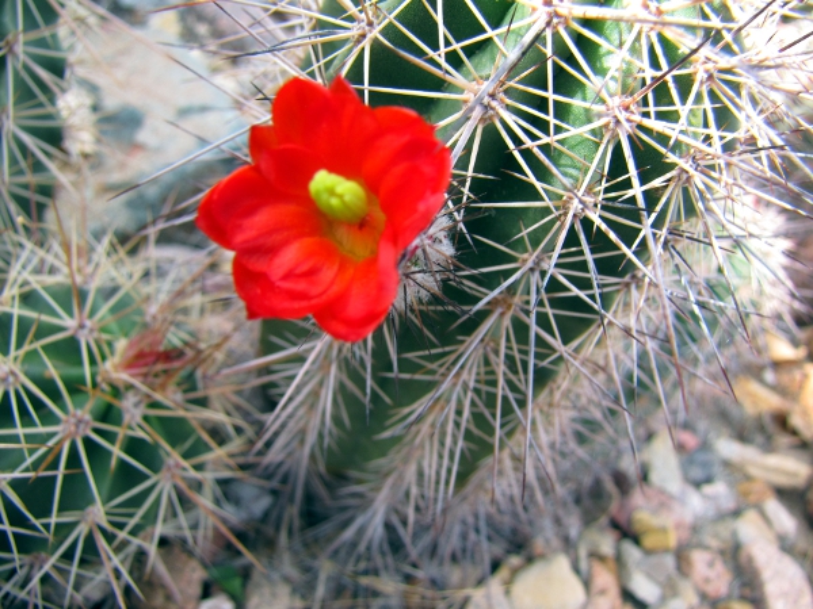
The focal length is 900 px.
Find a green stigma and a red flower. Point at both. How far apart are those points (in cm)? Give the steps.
Green stigma: pixel (338, 196), depth ≈ 14.6 cm
Red flower: pixel (327, 207), depth ≈ 14.7 cm
Gap in the image plane ≈ 0.2 cm
Depth gap = 14.7 - 14.6 = 0.1 cm
Straight-line distance = sqrt(gap in the image plane^2 + depth gap^2) = sqrt(0.2^2 + 0.1^2) = 0.2 cm
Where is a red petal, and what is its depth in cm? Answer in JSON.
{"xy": [255, 213], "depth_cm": 15.1}
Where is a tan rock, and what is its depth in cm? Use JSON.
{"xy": [766, 464], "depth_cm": 31.8}
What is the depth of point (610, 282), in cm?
19.1
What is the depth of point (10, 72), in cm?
25.7
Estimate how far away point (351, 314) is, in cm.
14.1
